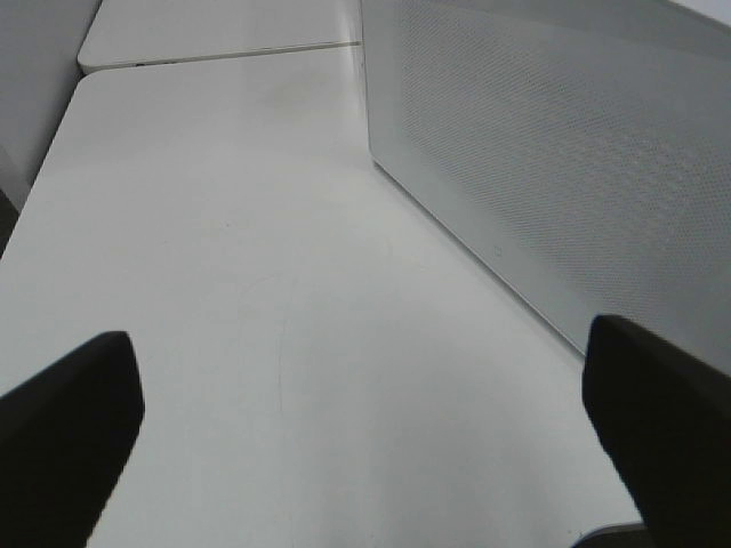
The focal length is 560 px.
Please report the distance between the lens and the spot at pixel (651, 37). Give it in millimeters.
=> 247 mm
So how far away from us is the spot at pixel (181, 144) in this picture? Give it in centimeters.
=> 60.1 cm
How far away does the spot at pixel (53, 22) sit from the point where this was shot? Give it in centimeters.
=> 68.9 cm
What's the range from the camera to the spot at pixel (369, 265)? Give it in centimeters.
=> 46.8 cm
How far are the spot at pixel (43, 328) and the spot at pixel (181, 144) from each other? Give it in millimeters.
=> 237 mm
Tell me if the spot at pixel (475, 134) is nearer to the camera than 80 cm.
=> yes
